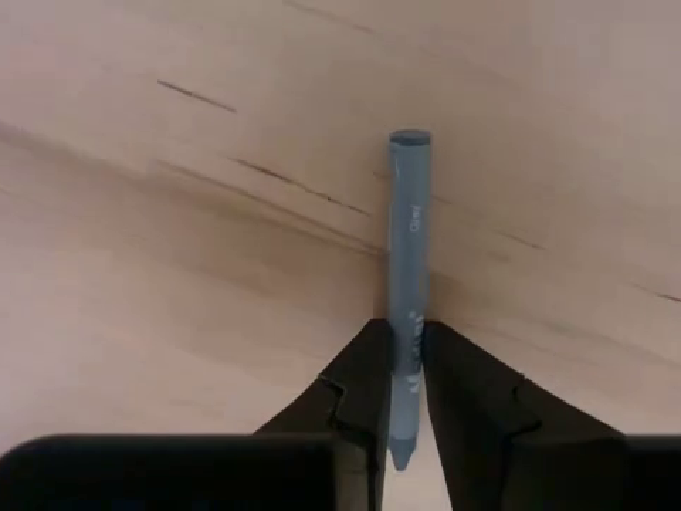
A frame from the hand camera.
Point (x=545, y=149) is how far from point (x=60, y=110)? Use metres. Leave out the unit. 0.091
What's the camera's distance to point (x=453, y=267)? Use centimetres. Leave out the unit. 9.0
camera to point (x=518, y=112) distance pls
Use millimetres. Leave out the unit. 76
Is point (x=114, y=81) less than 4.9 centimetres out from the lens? No.
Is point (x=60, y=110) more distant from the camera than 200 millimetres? No.
